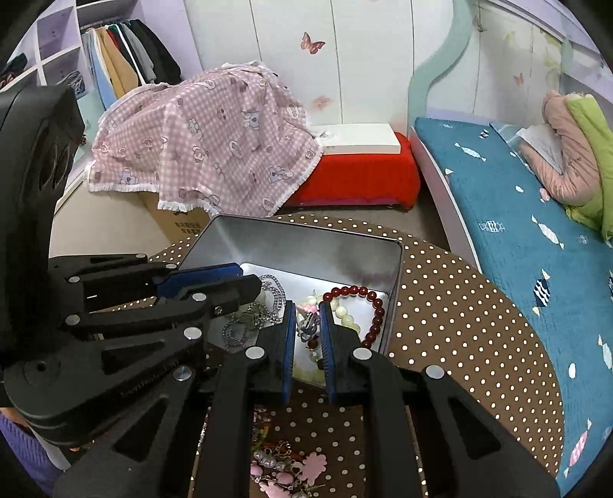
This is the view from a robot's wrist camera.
1. How far does the camera sit from the cardboard box near (180, 222), in cm? Roughly is fine.
93
2. Is the red bench near (356, 180) more in the foreground than the open silver tin near (307, 241)? (Y/N)
N
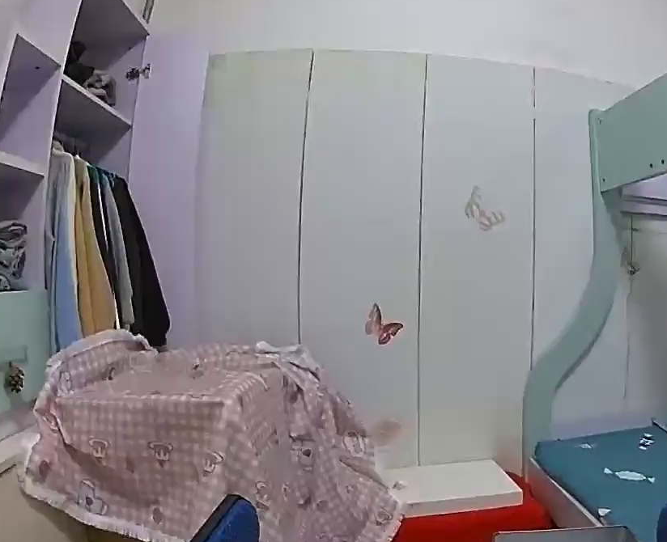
3. How far does the camera sit from the pink checked cloth near (199, 438), in cm? Roughly is fine.
87
4. Is the point at (93, 437) more in the foreground than the point at (350, 150)? (Y/N)
Y
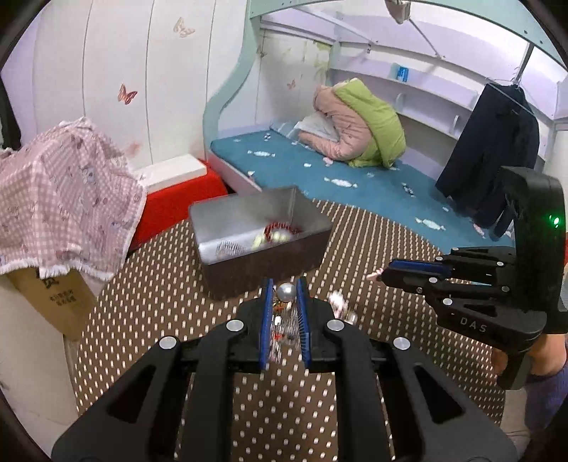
5. How far does the camera sit from the point at (108, 226), in cm? Roughly is fine.
77
6. Is the point at (296, 159) more in the foreground than the point at (311, 309)? (Y/N)
N
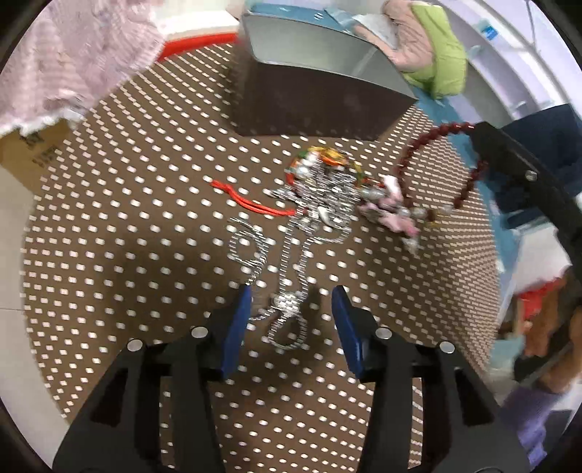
7. How far does the camera sit from the point at (164, 275), in cm? Roughly is fine.
12
